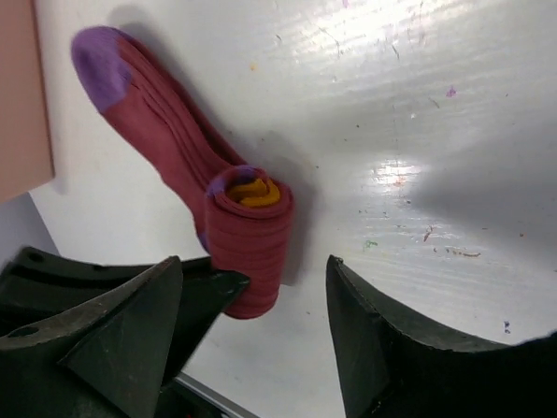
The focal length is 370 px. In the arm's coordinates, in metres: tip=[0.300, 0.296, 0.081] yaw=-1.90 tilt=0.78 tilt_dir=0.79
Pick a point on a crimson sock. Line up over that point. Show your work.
Crimson sock: at (142, 102)
Spot straight below the gripper: (340, 207)
Error right in the picture: about -0.138 m
Error up in the picture: about 0.035 m
Picture right, in the arm's axes = (cos(yaw), sin(yaw)) = (cos(-1.90), sin(-1.90)) = (-0.323, -0.946)
Picture up, in the arm's axes = (-sin(yaw), cos(yaw)) = (0.946, -0.323)
Move = error right * picture right + error up * picture up = -0.138 * (-0.323, -0.946) + 0.035 * (0.946, -0.323) = (0.078, 0.119) m
Target = tip + move = (0.300, 0.296) + (0.078, 0.119) = (0.378, 0.415) m
Length of the move = sqrt(0.078^2 + 0.119^2) = 0.142 m
Lined up to begin with (within 0.02 m)? 0.142 >= 0.02, so no
